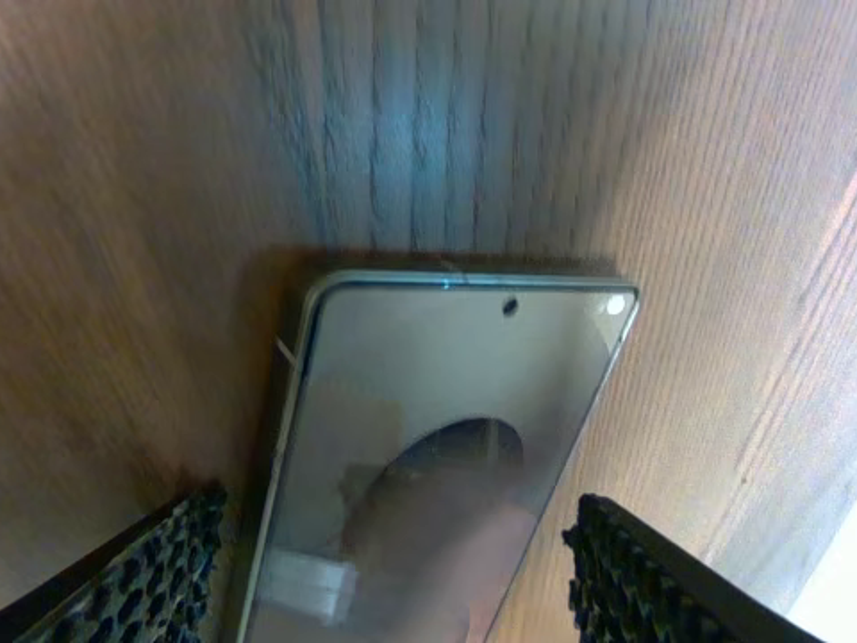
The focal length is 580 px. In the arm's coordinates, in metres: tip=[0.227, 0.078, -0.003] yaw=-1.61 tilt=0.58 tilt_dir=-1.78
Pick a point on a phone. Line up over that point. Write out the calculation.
Phone: pixel (445, 363)
Spot straight below the gripper: (344, 477)
Error right in the picture ≈ 0.020 m
Error up in the picture ≈ 0.018 m
Picture right, in the arm's axes = (cos(yaw), sin(yaw)) = (cos(-1.61), sin(-1.61)) = (-0.039, -0.999)
Picture up, in the arm's axes = (-sin(yaw), cos(yaw)) = (0.999, -0.039)
Move = error right × picture right + error up × picture up = 0.020 × (-0.039, -0.999) + 0.018 × (0.999, -0.039) = (0.017, -0.021) m
New position = tip + move = (0.227, 0.078) + (0.017, -0.021) = (0.244, 0.057) m
Distance to move = √(0.017² + (-0.021)²) = 0.027 m
Lined up before the move (within 0.02 m)? 0.027 ≥ 0.02, so no
